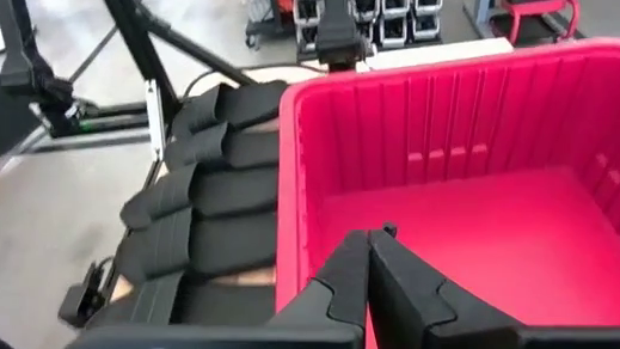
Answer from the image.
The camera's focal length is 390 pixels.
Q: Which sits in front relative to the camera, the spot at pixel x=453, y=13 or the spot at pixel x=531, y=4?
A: The spot at pixel x=531, y=4.
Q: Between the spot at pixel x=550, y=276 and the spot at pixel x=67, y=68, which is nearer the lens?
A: The spot at pixel x=550, y=276.
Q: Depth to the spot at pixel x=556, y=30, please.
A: Around 2.58 m.
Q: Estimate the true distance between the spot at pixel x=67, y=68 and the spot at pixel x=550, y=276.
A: Around 3.72 m.
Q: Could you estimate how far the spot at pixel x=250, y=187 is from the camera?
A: Around 0.63 m.
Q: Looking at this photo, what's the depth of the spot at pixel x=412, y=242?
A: Around 0.53 m.
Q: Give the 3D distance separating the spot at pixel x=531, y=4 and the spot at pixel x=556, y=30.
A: Around 0.36 m.
